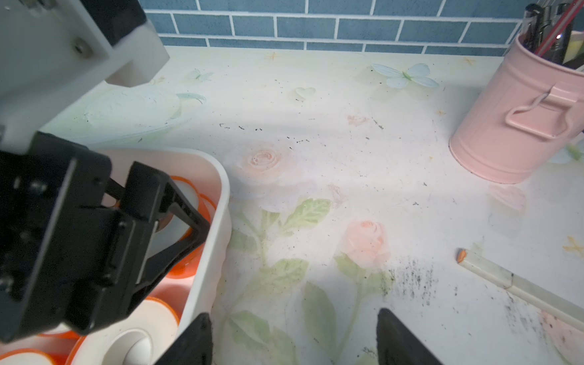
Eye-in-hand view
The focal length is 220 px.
<question>Let me know the depth of the surface at (466,29).</question>
<answer>~18.3 inches</answer>
<question>What distance separates the surface at (439,39) from the camera?</question>
<answer>~18.9 inches</answer>
<question>Would you say the surface at (421,68) is behind the surface at (145,99), depth-wise, from the camera's view? True or false?</question>
<answer>true</answer>
<question>Work out how far the surface at (478,34) is from the camera's viewpoint.</question>
<answer>~18.5 inches</answer>
<question>Could you estimate how far the surface at (280,345) is from the camera?</question>
<answer>~6.6 inches</answer>
